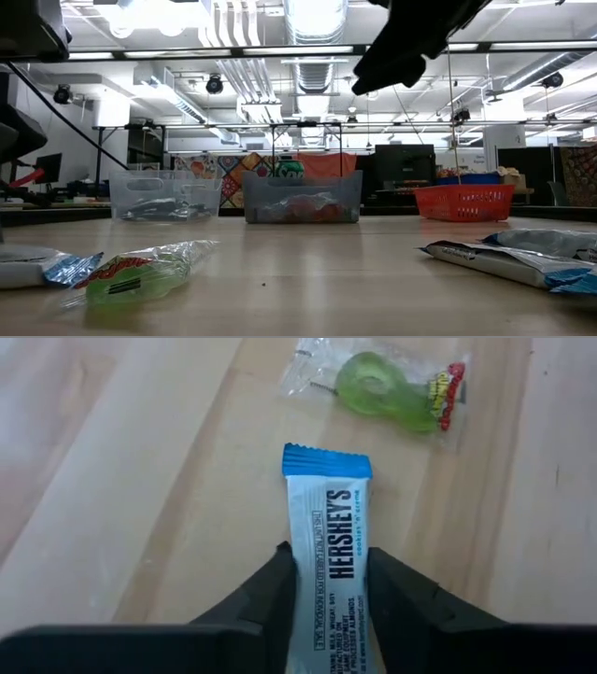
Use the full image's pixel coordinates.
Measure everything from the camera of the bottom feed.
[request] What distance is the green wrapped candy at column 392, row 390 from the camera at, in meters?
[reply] 0.11 m
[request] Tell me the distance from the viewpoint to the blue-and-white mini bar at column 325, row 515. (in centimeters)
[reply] 9 cm
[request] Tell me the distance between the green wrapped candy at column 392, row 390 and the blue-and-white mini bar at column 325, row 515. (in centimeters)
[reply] 6 cm
